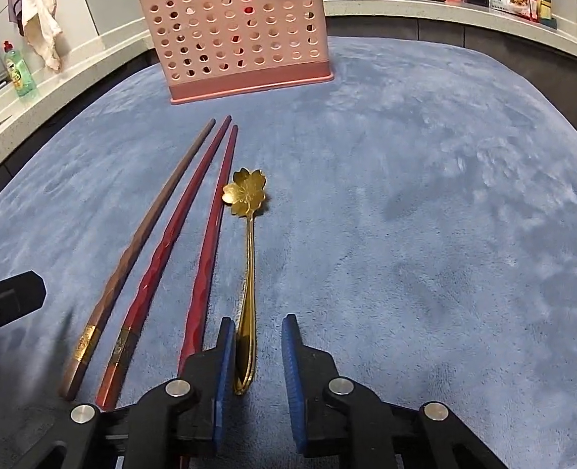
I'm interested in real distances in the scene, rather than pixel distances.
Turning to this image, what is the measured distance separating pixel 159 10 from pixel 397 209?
293 millimetres

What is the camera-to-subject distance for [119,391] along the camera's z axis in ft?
0.352

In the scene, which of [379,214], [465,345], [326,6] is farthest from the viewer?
[326,6]

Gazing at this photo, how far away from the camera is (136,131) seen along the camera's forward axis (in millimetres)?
283

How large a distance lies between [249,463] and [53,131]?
1.922ft

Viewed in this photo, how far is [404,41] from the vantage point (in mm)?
432

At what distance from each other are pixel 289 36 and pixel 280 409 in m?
0.310

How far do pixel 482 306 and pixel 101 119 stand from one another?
0.445 meters

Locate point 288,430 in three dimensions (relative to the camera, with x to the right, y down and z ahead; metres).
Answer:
(0.001, 0.069, 0.095)

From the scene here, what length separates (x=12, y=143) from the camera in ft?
1.087

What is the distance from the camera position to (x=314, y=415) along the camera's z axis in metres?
0.068

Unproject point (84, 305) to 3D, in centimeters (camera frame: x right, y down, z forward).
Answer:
(-11.0, 3.8, 14.1)

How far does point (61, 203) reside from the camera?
0.216m

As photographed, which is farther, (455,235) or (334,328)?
(455,235)

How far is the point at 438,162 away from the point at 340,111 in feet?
0.323

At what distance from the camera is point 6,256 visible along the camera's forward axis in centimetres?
18.1

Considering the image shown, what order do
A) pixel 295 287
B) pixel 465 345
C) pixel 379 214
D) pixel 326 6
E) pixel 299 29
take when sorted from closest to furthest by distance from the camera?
pixel 465 345 < pixel 295 287 < pixel 379 214 < pixel 299 29 < pixel 326 6

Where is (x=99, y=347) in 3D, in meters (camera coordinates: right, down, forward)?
(-0.089, 0.053, 0.123)

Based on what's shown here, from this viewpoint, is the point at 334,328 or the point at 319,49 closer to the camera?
the point at 334,328

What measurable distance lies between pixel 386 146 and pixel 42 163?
383 millimetres

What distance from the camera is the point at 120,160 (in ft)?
0.800

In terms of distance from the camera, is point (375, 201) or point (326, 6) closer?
point (375, 201)

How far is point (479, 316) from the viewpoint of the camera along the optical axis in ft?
0.375
